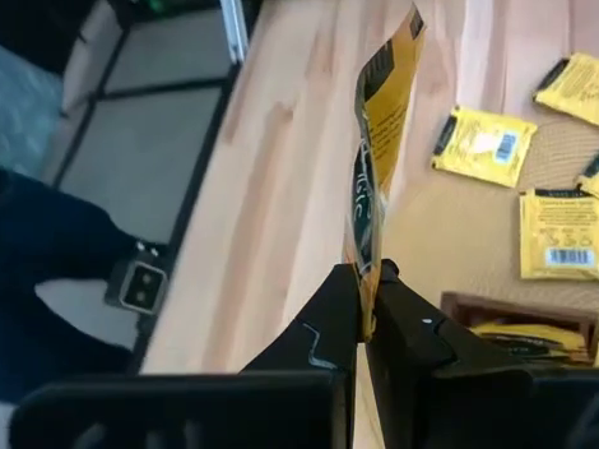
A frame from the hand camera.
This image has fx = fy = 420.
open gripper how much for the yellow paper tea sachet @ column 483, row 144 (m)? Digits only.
0.074

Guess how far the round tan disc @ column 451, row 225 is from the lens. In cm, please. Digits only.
35.2

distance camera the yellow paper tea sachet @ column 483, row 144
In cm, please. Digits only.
36.3

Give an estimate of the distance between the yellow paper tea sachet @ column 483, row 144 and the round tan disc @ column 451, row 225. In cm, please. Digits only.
7.8

